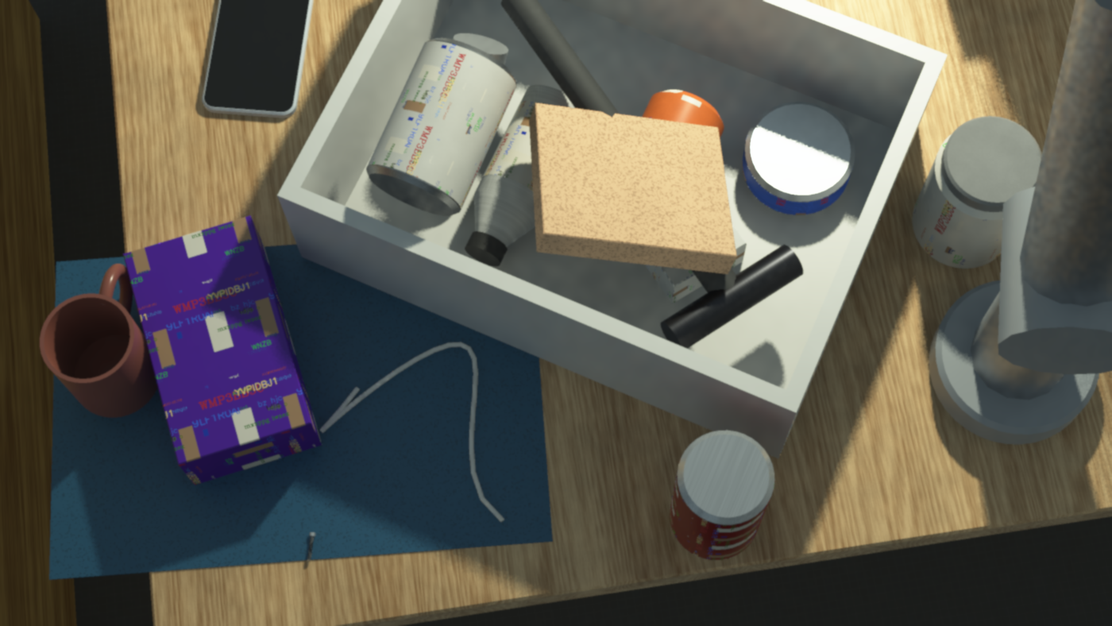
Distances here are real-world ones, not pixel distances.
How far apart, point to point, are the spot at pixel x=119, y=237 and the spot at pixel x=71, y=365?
Estimated: 2.5 feet.
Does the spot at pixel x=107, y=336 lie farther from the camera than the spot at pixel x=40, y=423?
No
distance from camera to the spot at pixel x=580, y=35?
That's 4.8 feet.
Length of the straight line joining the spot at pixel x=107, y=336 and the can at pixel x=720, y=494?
Around 1.6 feet.
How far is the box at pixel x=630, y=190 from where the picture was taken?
4.3 feet or so.
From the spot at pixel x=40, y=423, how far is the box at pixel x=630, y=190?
Somewhere around 2.9 feet.
